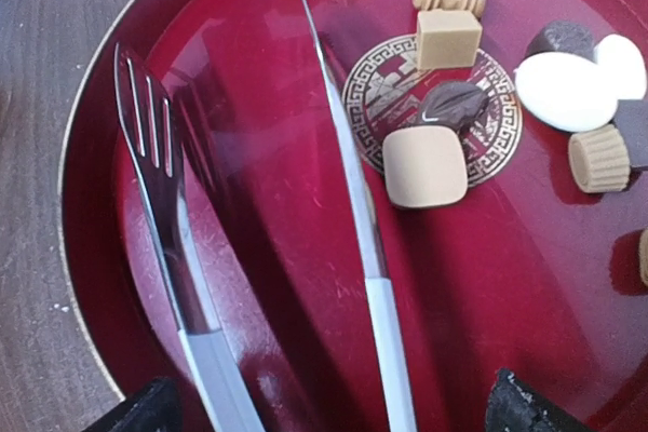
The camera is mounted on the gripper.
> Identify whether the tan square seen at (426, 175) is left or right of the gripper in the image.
right
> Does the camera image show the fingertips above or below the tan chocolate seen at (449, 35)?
below
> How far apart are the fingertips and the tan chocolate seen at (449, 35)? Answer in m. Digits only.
0.127
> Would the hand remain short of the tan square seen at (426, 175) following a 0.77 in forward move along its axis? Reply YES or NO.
YES
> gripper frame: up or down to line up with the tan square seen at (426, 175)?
up
